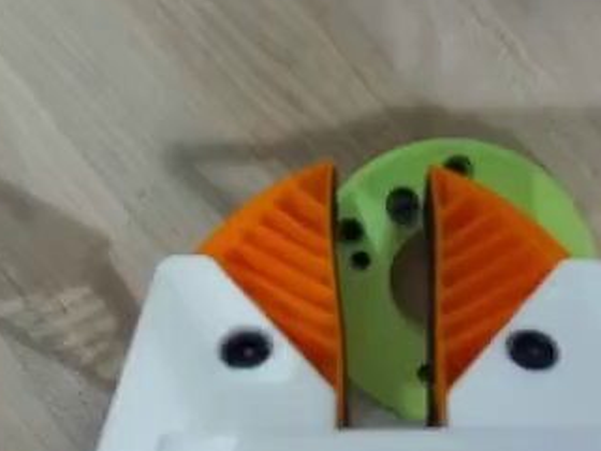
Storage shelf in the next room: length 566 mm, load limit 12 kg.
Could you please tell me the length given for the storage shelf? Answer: The storage shelf's length is given as 566 mm.
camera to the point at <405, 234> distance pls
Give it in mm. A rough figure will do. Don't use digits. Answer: Two hundred eight millimetres
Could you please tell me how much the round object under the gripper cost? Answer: Sorry, the photo can't show that.
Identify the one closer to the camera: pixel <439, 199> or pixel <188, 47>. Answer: Pixel <439, 199>
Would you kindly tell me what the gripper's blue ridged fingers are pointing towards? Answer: The gripper's ridged fingers are actually orange rather than blue, and they point towards the top of the picture.
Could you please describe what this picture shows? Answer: A gripper with white mounts and orange ridged fingers is held over a lime-green disc with dark round spots, on a wood-grain surface.
